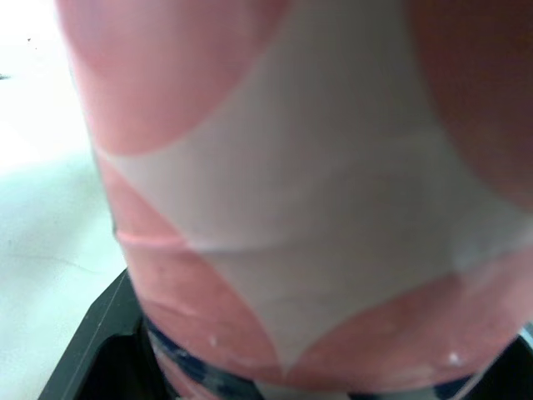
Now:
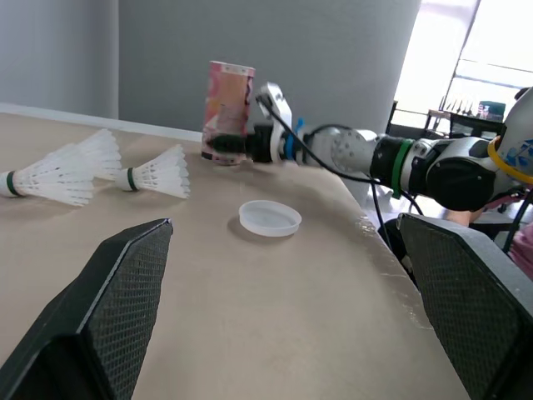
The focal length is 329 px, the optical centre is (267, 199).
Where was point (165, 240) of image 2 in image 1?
on the gripper
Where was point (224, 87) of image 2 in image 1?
out of view
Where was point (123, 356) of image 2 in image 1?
on the gripper
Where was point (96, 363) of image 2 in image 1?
on the gripper
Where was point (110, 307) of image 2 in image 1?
on the gripper
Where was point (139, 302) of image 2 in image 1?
on the gripper
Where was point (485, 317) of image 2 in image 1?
on the gripper
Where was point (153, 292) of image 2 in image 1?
on the gripper
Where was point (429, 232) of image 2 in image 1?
on the gripper
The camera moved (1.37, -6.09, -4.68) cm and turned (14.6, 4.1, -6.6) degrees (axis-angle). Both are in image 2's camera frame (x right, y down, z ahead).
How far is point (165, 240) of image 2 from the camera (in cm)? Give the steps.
Match in image 1: it moves with the camera, so can't triangulate
Estimated depth ≈ 9.7 cm
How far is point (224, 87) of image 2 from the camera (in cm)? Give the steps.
Match in image 1: out of view, so can't triangulate
Estimated depth ≈ 48.8 cm
